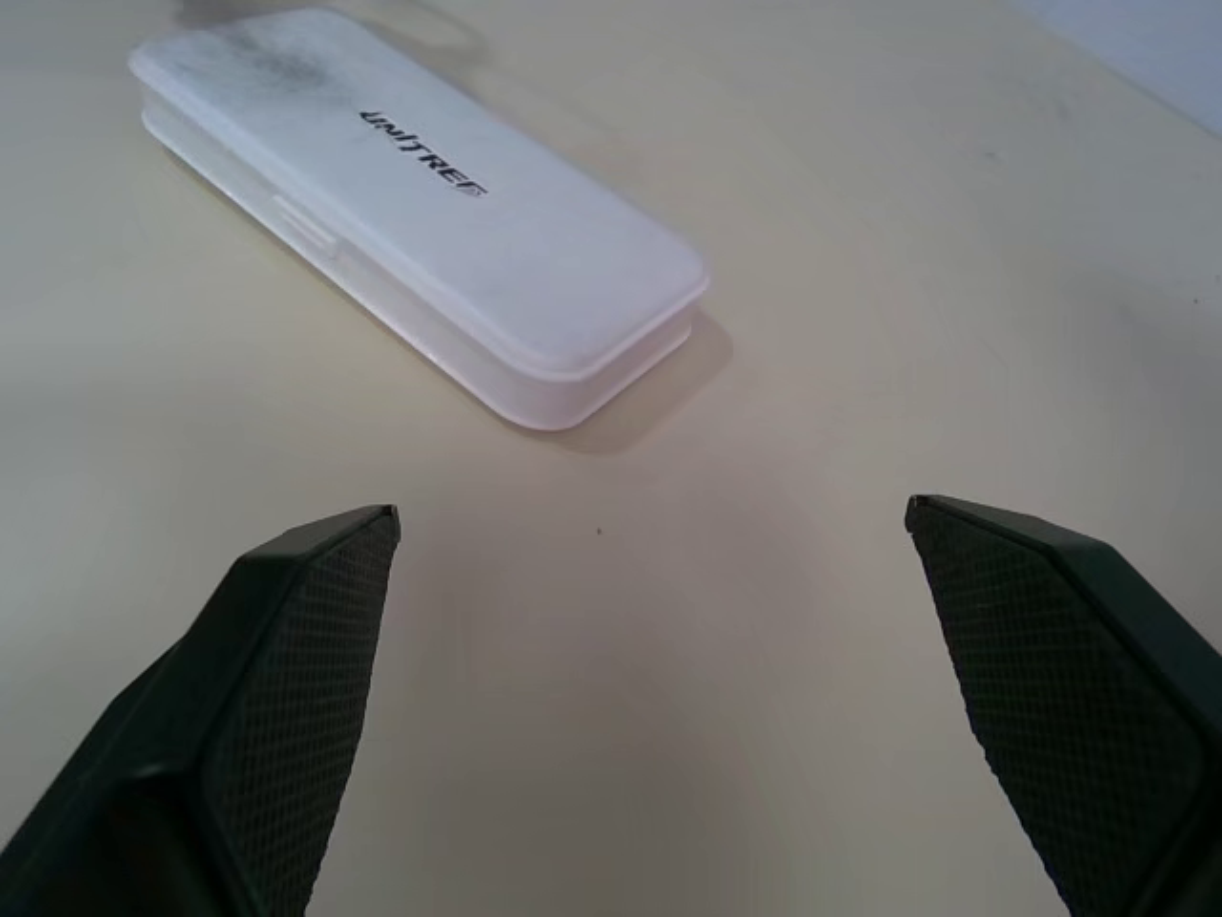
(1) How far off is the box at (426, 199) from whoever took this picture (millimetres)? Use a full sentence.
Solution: The estimated depth of the box at (426, 199) from the camera is 208 mm.
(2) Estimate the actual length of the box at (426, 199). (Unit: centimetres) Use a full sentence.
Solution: The longest visible dimension of the box at (426, 199) is 17.6 cm.
